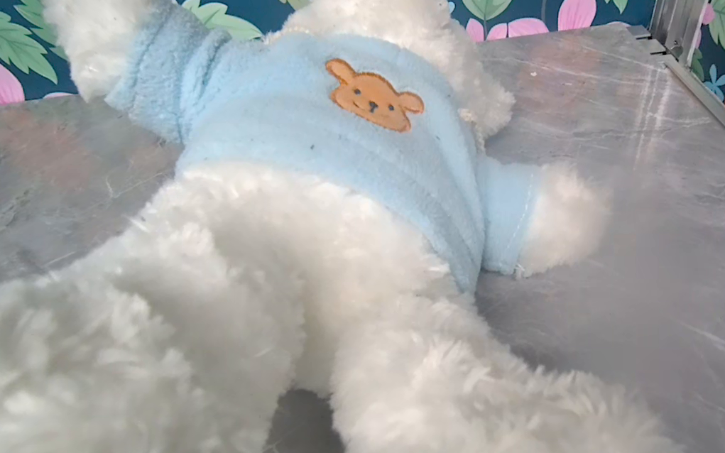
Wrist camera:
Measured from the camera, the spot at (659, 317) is 8in away.
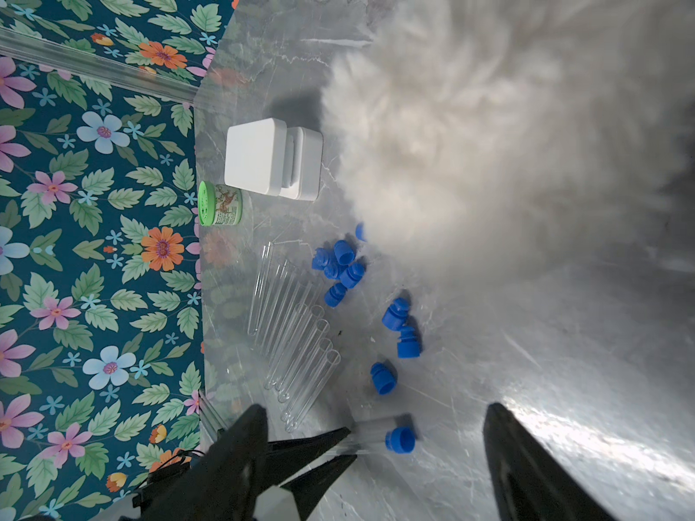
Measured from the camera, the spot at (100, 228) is 28in away.
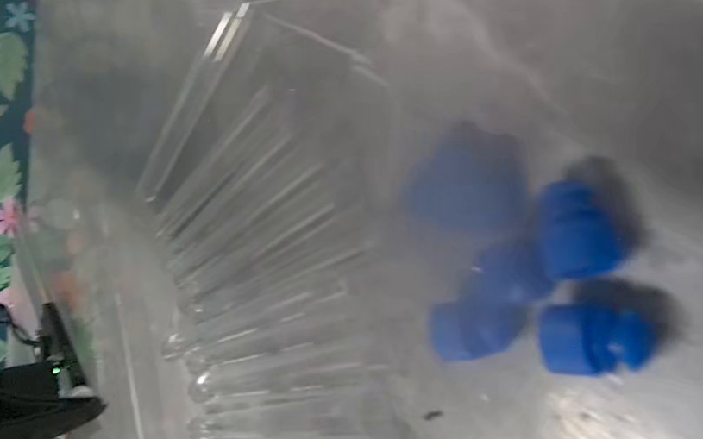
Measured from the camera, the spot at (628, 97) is 6in away.
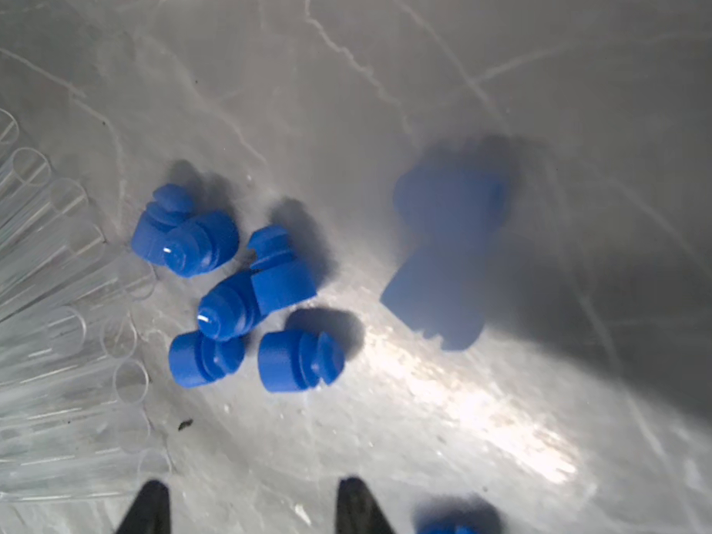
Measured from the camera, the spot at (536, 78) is 4in away.
